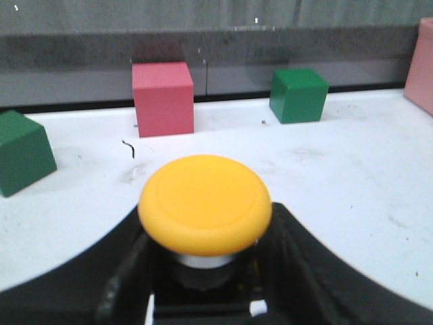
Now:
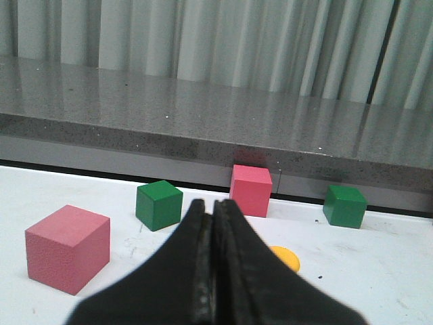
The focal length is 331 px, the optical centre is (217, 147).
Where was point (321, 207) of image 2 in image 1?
[267, 101]
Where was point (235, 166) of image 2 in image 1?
[134, 67]
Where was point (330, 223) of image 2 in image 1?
[282, 122]
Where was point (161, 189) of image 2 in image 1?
[4, 127]
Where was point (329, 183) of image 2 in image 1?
[273, 67]
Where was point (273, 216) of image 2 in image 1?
[204, 128]
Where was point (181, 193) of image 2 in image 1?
[41, 128]
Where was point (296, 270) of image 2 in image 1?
hidden
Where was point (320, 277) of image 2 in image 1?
hidden
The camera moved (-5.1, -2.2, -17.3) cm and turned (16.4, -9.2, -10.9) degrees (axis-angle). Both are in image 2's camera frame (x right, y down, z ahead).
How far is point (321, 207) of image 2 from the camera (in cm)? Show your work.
In image 1: (267, 101)
Lens distortion: small
With the camera's turn undone = (267, 101) rotated by (-16.4, 9.2, 10.9) degrees = (323, 212)
Disparity in y = 212 - 207 = 5 px, too small to triangulate
Estimated depth: about 58.5 cm
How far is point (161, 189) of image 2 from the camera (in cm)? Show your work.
In image 1: (4, 127)
Lens distortion: small
With the camera's turn undone = (4, 127) rotated by (-16.4, 9.2, 10.9) degrees = (70, 188)
Disparity in x = 70 - 161 = -91 px
Pixels from centre = 70 - 217 = -147 px
Depth = (focal length * move right - pixels from centre * move ahead) / disparity = (331 * (-5.1) - (-147) * (-17.3)) / (-91) = (-1688.1 - 2543.1) / (-91) = -4231.2 / (-91) = 46.5 cm
